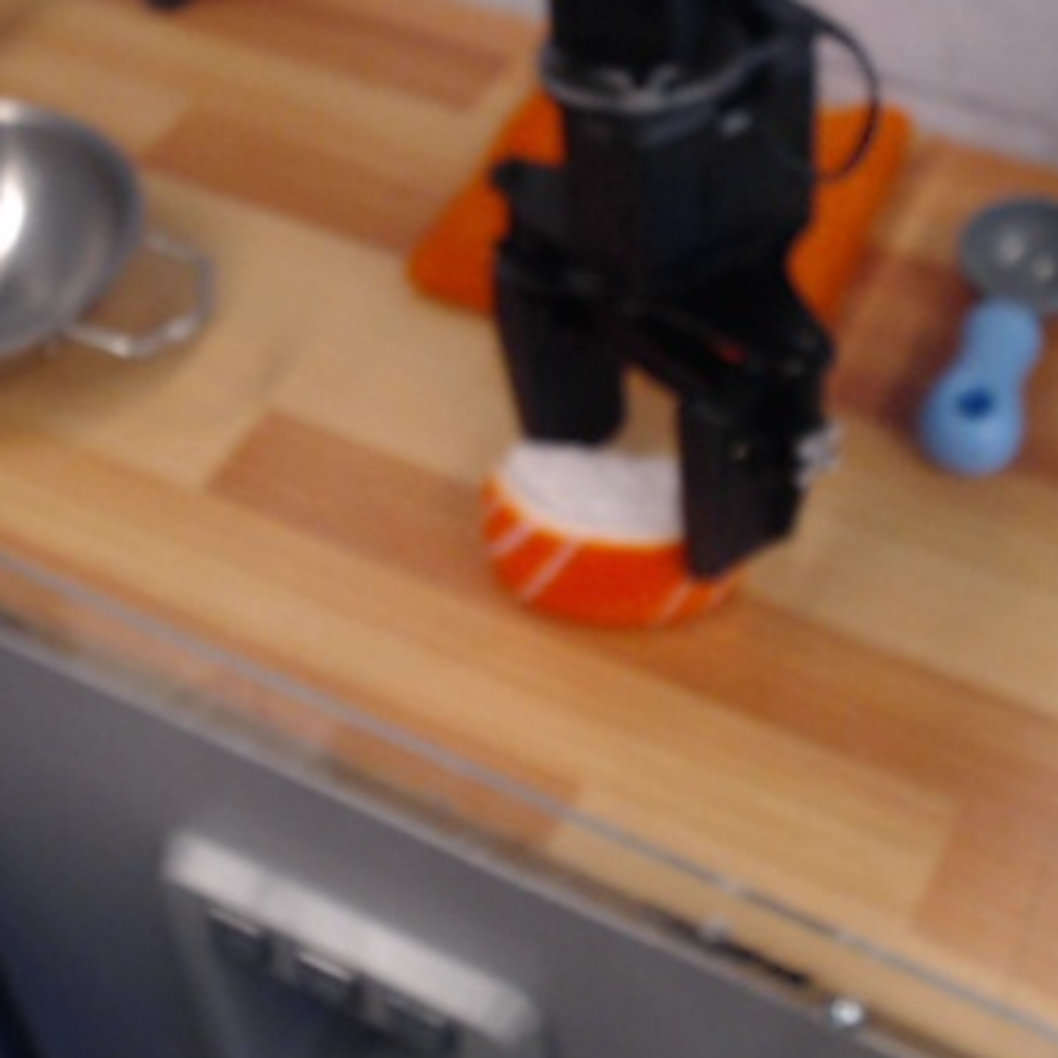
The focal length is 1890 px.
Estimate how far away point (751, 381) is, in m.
0.37
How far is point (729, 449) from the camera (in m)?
0.37
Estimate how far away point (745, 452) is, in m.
0.37
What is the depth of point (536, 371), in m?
0.42
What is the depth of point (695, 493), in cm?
38.4
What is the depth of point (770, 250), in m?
0.38
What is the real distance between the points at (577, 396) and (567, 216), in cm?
6.1
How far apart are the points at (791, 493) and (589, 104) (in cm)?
10.1
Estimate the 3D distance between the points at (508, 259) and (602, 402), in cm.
4.6
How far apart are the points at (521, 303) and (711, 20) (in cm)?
8.5
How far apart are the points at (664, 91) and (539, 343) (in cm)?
8.9
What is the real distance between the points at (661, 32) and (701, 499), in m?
0.10
